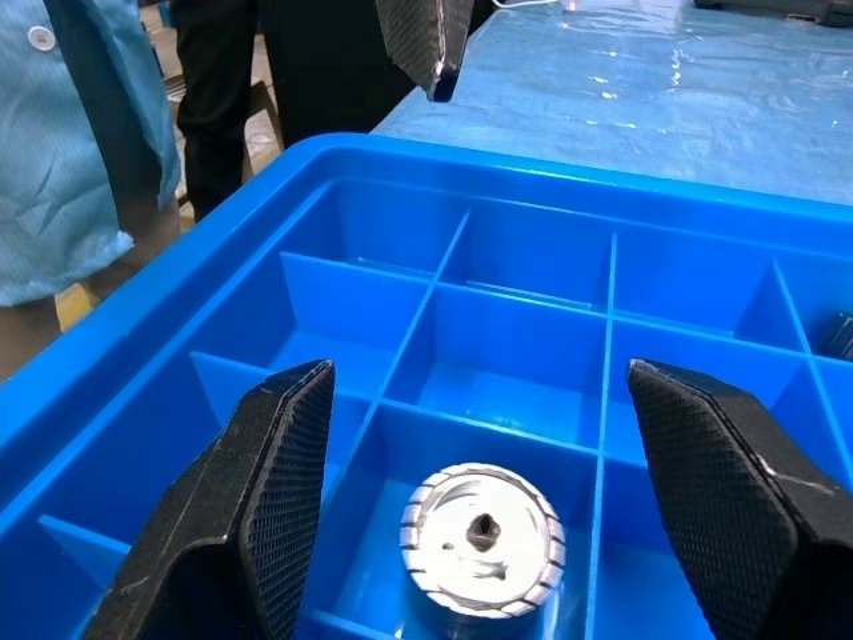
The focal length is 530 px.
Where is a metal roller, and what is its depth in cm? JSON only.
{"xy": [481, 534], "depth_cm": 12.0}
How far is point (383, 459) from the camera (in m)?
0.148
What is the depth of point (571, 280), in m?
0.196
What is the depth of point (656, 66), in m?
0.494
